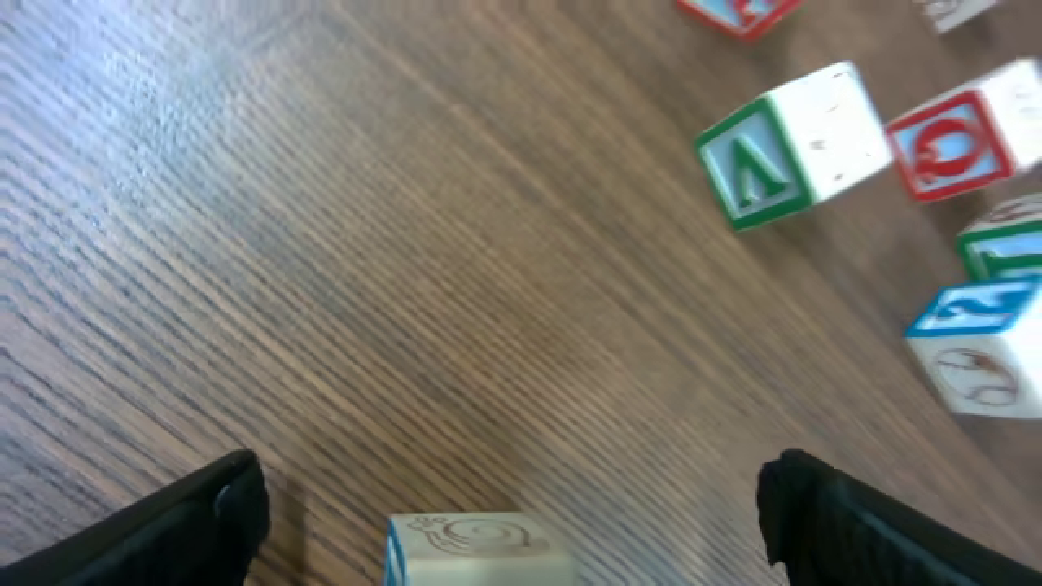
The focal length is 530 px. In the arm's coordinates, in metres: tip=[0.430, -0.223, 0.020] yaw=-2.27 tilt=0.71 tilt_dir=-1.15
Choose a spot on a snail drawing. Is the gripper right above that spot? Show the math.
Snail drawing: at (481, 551)
Going straight down, the gripper lands at: (477, 461)
Error right in the image ≈ -0.006 m
Error up in the image ≈ -0.012 m
Image right, in the arm's axes = (cos(yaw), sin(yaw)) = (cos(-2.27), sin(-2.27)) = (-0.644, -0.765)
Image up, in the arm's axes = (-sin(yaw), cos(yaw)) = (0.765, -0.644)
Move = error right × image right + error up × image up = -0.006 × (-0.644, -0.765) + (-0.012) × (0.765, -0.644) = (-0.005, 0.012) m
New position = tip + move = (0.430, -0.223) + (-0.005, 0.012) = (0.425, -0.211) m
Length of the move = √((-0.005)² + 0.012²) = 0.013 m
Lined up (within 0.02 m)? 0.013 < 0.02, so yes
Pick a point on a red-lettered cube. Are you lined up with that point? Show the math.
Red-lettered cube: at (961, 139)
Going straight down, the gripper lands at: (477, 461)
Error right in the image ≈ 0.146 m
Error up in the image ≈ 0.092 m
Image right, in the arm's axes = (cos(yaw), sin(yaw)) = (cos(-2.27), sin(-2.27)) = (-0.644, -0.765)
Image up, in the arm's axes = (-sin(yaw), cos(yaw)) = (0.765, -0.644)
Move = error right × image right + error up × image up = 0.146 × (-0.644, -0.765) + 0.092 × (0.765, -0.644) = (-0.024, -0.171) m
New position = tip + move = (0.430, -0.223) + (-0.024, -0.171) = (0.406, -0.394) m
Length of the move = √((-0.024)² + (-0.171)²) = 0.173 m
Lined up (within 0.02 m)? 0.173 ≥ 0.02, so no
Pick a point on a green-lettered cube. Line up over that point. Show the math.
Green-lettered cube: at (795, 145)
Going straight down, the gripper lands at: (477, 461)
Error right in the image ≈ 0.067 m
Error up in the image ≈ 0.074 m
Image right, in the arm's axes = (cos(yaw), sin(yaw)) = (cos(-2.27), sin(-2.27)) = (-0.644, -0.765)
Image up, in the arm's axes = (-sin(yaw), cos(yaw)) = (0.765, -0.644)
Move = error right × image right + error up × image up = 0.067 × (-0.644, -0.765) + 0.074 × (0.765, -0.644) = (0.013, -0.099) m
New position = tip + move = (0.430, -0.223) + (0.013, -0.099) = (0.443, -0.322) m
Length of the move = √(0.013² + (-0.099)²) = 0.100 m
Lined up already (within 0.02 m)? 0.100 ≥ 0.02, so no
